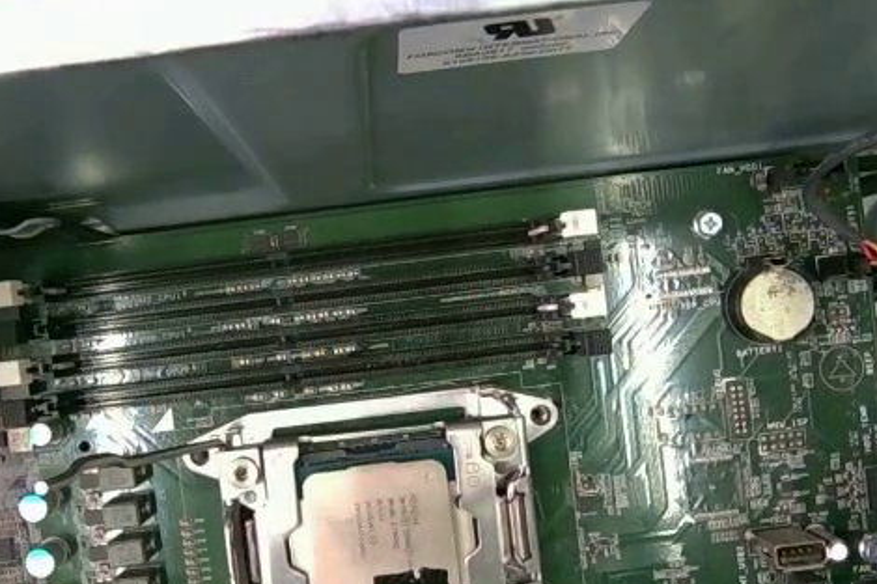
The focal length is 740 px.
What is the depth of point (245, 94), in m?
0.107
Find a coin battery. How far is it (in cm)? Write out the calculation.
Pixel: (769, 305)
Edges: (728, 304), (816, 304)
Span in the image = 816 − 728 = 88 px
Actual span ≈ 2.3 cm
Distance from the camera = focal length × actual span / span in the image = 740 × 2.3 / 88 = 19.3 cm
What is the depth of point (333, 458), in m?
0.199
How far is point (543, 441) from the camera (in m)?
0.204
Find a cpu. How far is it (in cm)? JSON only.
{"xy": [370, 512], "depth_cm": 19.6}
